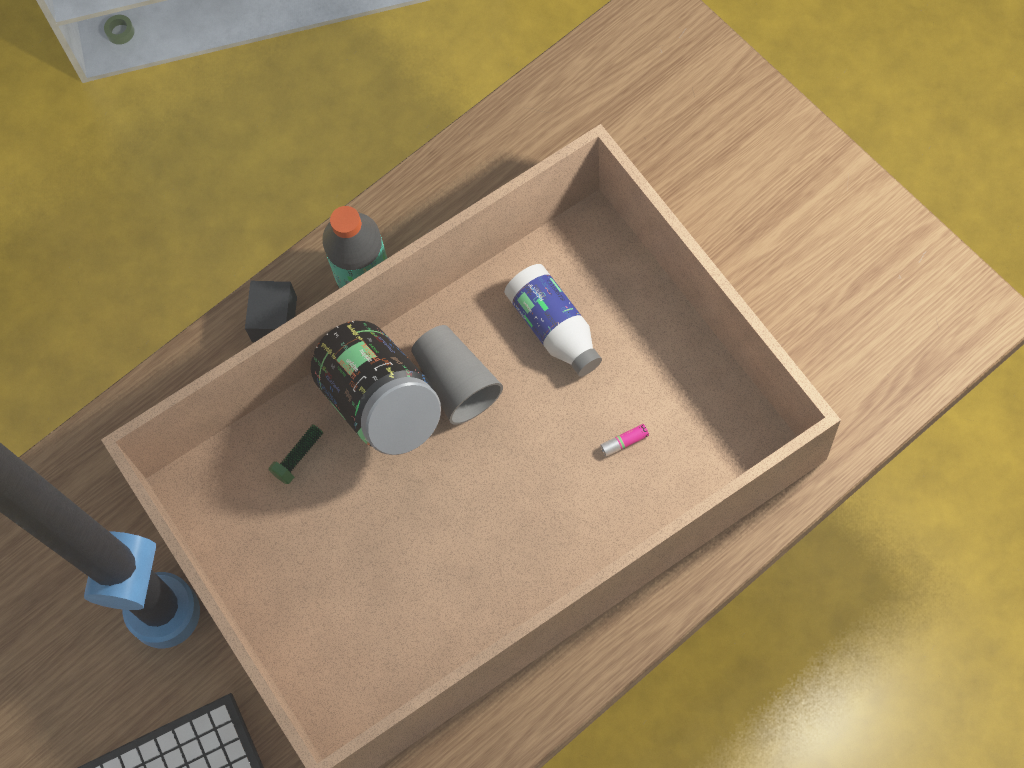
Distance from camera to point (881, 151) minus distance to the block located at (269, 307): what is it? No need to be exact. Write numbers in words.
One hundred nine centimetres.
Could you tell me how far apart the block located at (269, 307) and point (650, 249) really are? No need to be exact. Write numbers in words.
Forty-one centimetres.
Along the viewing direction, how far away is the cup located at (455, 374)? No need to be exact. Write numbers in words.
One hundred seventy-five centimetres.
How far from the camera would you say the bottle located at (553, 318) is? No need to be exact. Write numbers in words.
One hundred seventy-eight centimetres.
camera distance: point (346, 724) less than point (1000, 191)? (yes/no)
Yes.
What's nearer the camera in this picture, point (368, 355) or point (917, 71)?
Point (368, 355).
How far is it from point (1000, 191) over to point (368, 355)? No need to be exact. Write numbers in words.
One hundred fifty-three centimetres.
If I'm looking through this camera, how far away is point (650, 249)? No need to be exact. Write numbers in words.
One hundred eighty-five centimetres.
